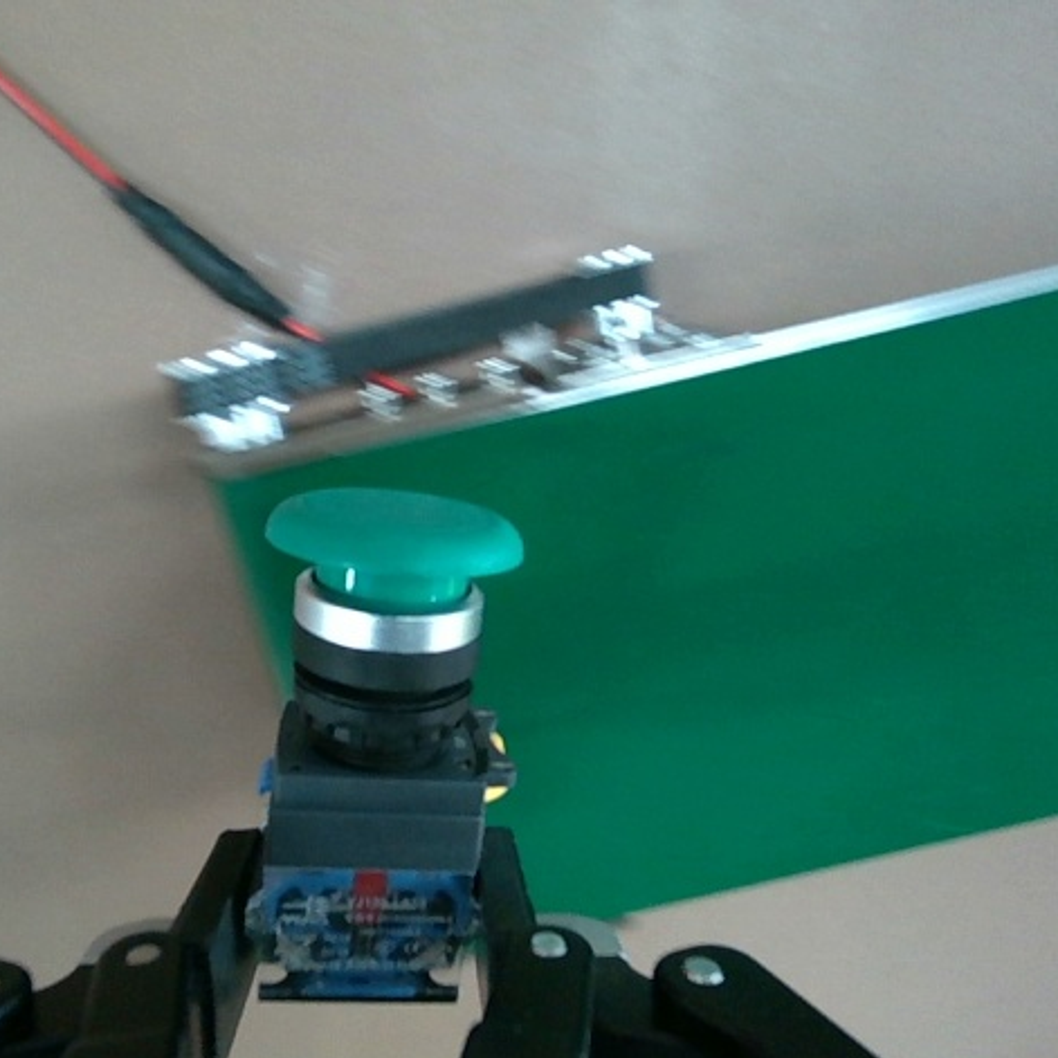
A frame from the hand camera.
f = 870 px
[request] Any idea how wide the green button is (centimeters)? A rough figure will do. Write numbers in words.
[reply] Four centimetres
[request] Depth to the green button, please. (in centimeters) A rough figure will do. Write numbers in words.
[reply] Thirteen centimetres
